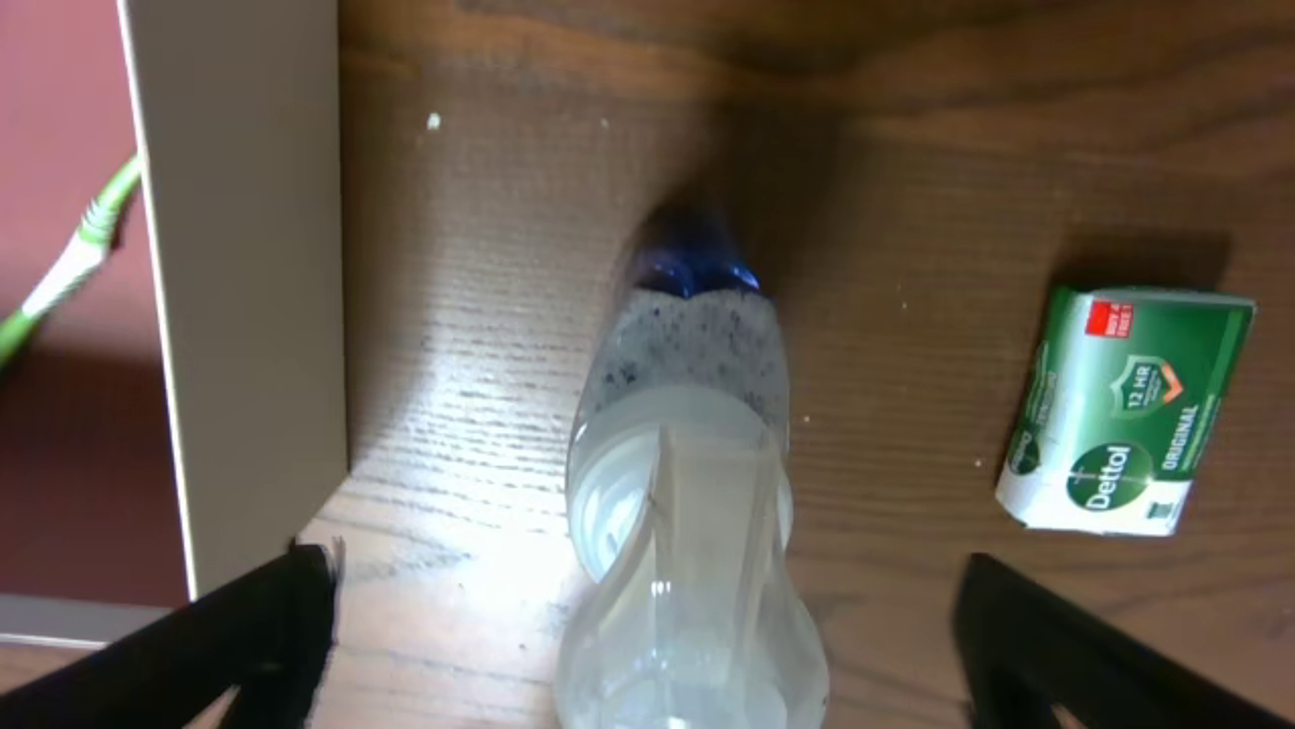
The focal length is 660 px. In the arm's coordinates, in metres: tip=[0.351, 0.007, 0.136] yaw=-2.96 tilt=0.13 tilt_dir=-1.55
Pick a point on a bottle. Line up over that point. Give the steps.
Bottle: pixel (691, 640)
Where the gripper would land: (639, 602)
Offset right in the image ≈ 0.006 m
Offset up in the image ≈ 0.009 m, after correcting for the viewing angle (in raw pixels, the point is below the landing spot)
Image right, in the arm's axes = (cos(yaw), sin(yaw)) = (cos(-2.96), sin(-2.96)) = (-0.984, -0.181)
Image up, in the arm's axes = (-sin(yaw), cos(yaw)) = (0.181, -0.984)
Move = offset right * image right + offset up * image up = 0.006 * (-0.984, -0.181) + 0.009 * (0.181, -0.984) = (-0.004, -0.010) m
New position = tip + move = (0.351, 0.007) + (-0.004, -0.010) = (0.347, -0.003) m
Distance to move = sqrt((-0.004)^2 + (-0.010)^2) = 0.011 m
Lined up before the move (within 0.02 m)? 0.011 < 0.02, so yes
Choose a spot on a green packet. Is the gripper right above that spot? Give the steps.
Green packet: pixel (1136, 361)
Where the gripper would land: (639, 602)
Offset right in the image ≈ 0.160 m
Offset up in the image ≈ -0.001 m
Image right, in the arm's axes = (cos(yaw), sin(yaw)) = (cos(-2.96), sin(-2.96)) = (-0.984, -0.181)
Image up, in the arm's axes = (-sin(yaw), cos(yaw)) = (0.181, -0.984)
Move = offset right * image right + offset up * image up = 0.160 * (-0.984, -0.181) + (-0.001) * (0.181, -0.984) = (-0.158, -0.028) m
New position = tip + move = (0.351, 0.007) + (-0.158, -0.028) = (0.193, -0.021) m
Distance to move = sqrt((-0.158)^2 + (-0.028)^2) = 0.160 m
Lined up (within 0.02 m)? 0.160 >= 0.02, so no
